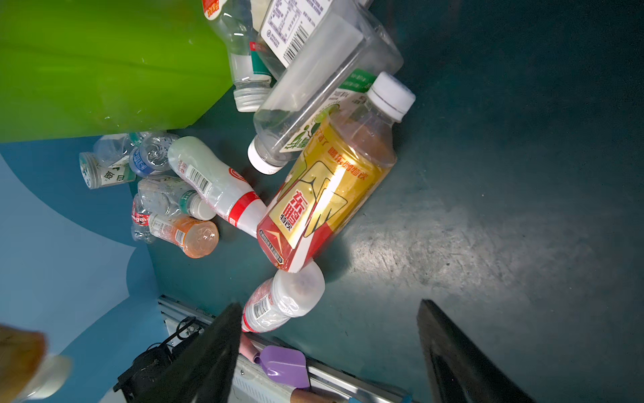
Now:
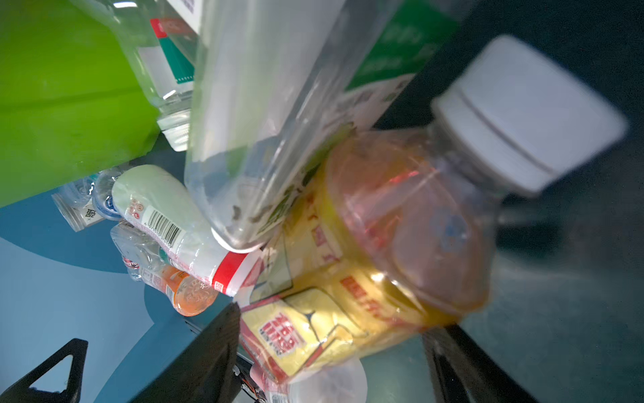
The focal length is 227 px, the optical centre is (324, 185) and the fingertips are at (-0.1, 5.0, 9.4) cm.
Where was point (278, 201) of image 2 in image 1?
[296, 131]
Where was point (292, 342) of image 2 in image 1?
[300, 209]
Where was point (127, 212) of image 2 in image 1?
[177, 167]
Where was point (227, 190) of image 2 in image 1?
[275, 127]
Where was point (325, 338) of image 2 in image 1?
[319, 193]
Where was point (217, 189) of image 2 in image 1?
[269, 123]
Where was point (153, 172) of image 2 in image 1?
[195, 142]
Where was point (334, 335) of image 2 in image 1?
[324, 187]
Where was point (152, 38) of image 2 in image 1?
[244, 50]
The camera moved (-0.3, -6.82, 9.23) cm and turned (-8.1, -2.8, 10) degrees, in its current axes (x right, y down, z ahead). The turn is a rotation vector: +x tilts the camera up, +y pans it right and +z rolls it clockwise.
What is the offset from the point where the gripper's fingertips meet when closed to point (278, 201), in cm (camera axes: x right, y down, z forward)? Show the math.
Match in image 1: (296, 131)
Lens distortion: small, but non-square pixels can throw off triangulation
Depth by eye: about 7.9 cm
Right of the camera = (x - centre x) * depth / focal length = (278 - 324) * 7.9 / 227 = -1.6 cm
Down from the camera = (y - centre y) * depth / focal length = (201 - 185) * 7.9 / 227 = 0.6 cm
From the fingertips = (right, down, depth) - fingertips = (-1.6, 0.6, 7.9) - (-0.1, 5.0, 9.4) = (-1.5, -4.4, -1.5) cm
If I closed now, would that point be between the fingertips? no
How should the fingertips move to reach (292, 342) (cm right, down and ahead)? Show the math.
Match in image 1: (300, 209)
Lens distortion: small
Corrected for the turn = (300, 209) rotated by (8.1, 2.8, -10) degrees = (313, 180)
Disparity in y = 180 - 342 = -162 px
Pixels from centre = 180 - 185 = -5 px
Depth = (focal length * move down - pixels from centre * move ahead) / disparity = (227 * (-6.82) - (-5) * 9.23) / (-162) = (-1548.14 - (-46.15)) / (-162) = -1501.99 / (-162) = 9.3 cm
Right of the camera: about -1.3 cm
Down from the camera: about 6.0 cm
From the fingertips = (right, down, depth) - fingertips = (-1.3, 6.0, 9.3) - (-0.1, 5.0, 9.4) = (-1.2, 1.0, -0.1) cm
If I closed now, would that point be between the fingertips? yes
